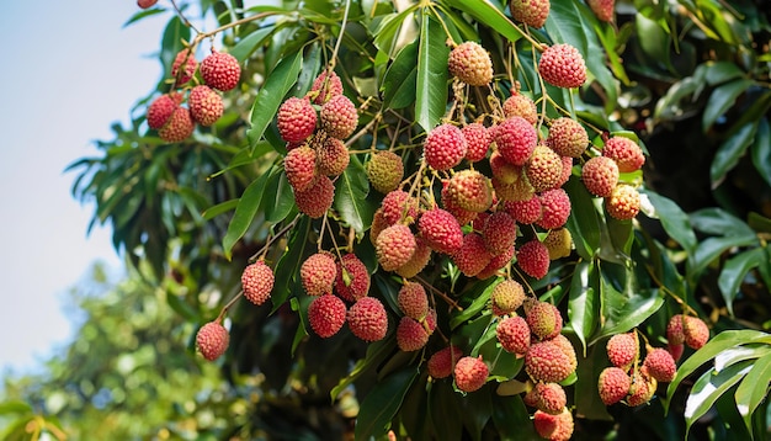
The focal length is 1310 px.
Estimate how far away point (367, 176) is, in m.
0.964
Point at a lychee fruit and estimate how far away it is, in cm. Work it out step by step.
Location: (471, 64)
Endpoints: (452, 49), (492, 80)
Apparent size = √((492 - 452)² + (80 - 49)²) = 51 px
Physical size ≈ 3.4 cm
Distance = focal length × physical size / apparent size = 1310 × 3.4 / 51 = 87.3 cm
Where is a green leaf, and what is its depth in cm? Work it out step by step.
Location: (431, 73)
Endpoints: (427, 10), (429, 131)
Apparent size = √((429 - 427)² + (131 - 10)²) = 121 px
Physical size ≈ 8.5 cm
Distance = focal length × physical size / apparent size = 1310 × 8.5 / 121 = 92.0 cm
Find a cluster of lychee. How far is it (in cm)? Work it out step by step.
Location: (317, 142)
Endpoints: (309, 216), (325, 70)
Apparent size = √((325 - 309)² + (216 - 70)²) = 147 px
Physical size ≈ 9.8 cm
Distance = focal length × physical size / apparent size = 1310 × 9.8 / 147 = 87.3 cm
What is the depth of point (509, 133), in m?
0.862
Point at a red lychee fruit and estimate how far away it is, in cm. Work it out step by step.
Location: (563, 67)
Endpoints: (541, 54), (585, 79)
Apparent size = √((585 - 541)² + (79 - 54)²) = 51 px
Physical size ≈ 3.5 cm
Distance = focal length × physical size / apparent size = 1310 × 3.5 / 51 = 89.9 cm
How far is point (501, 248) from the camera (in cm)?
89.4
